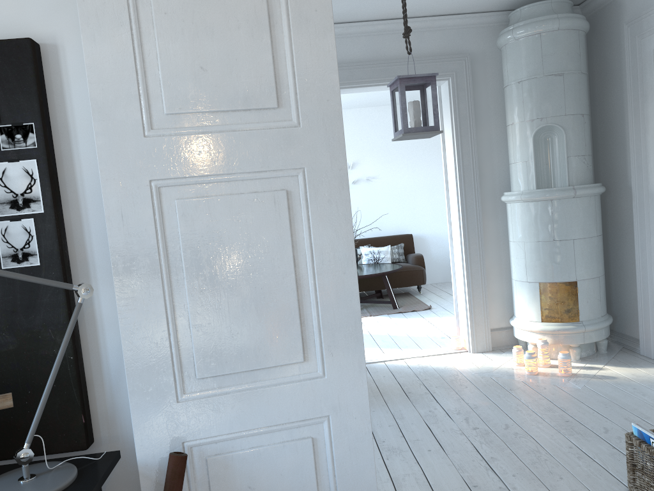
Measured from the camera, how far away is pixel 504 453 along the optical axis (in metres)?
2.96

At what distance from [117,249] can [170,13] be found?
63cm

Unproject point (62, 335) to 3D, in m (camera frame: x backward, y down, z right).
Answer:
(-1.61, 0.23, -0.75)

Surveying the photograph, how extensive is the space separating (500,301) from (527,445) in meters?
2.03

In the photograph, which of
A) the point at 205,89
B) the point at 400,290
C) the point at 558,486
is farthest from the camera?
the point at 400,290

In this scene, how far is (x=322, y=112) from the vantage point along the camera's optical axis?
5.22 feet

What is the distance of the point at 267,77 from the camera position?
155 centimetres

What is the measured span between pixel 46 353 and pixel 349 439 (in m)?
0.90

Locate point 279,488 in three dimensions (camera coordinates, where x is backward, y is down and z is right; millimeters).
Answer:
(-1630, 669, -137)

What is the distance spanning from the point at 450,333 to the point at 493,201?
1490mm

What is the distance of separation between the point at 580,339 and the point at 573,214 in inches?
37.4

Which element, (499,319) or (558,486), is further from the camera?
(499,319)

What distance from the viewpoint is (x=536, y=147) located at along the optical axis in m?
4.37

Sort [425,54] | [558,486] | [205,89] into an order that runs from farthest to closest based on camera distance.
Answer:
[425,54] → [558,486] → [205,89]

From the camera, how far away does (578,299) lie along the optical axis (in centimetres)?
430

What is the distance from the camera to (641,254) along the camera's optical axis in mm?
4251

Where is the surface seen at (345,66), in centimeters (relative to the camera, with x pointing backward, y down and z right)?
(-459, -154, 15)

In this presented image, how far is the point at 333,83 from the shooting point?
1592 millimetres

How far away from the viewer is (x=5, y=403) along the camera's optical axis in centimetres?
148

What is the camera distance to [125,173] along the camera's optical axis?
58.2 inches

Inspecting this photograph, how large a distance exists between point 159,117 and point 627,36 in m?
3.94

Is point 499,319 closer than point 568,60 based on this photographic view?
No

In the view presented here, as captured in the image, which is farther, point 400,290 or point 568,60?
point 400,290
